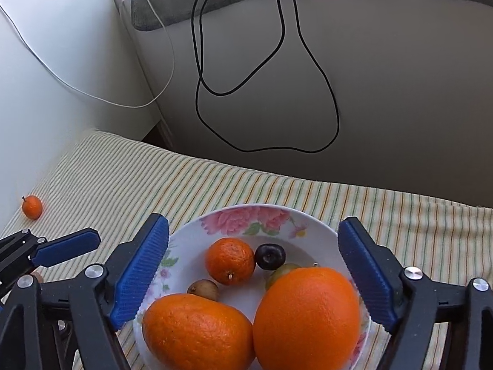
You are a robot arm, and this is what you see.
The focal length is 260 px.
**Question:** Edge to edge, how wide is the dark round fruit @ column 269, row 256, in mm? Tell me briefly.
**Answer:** The dark round fruit @ column 269, row 256 is approximately 24 mm in width.

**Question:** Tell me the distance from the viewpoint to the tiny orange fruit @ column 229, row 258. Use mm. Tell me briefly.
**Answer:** The tiny orange fruit @ column 229, row 258 appears at a camera distance of 182 mm.

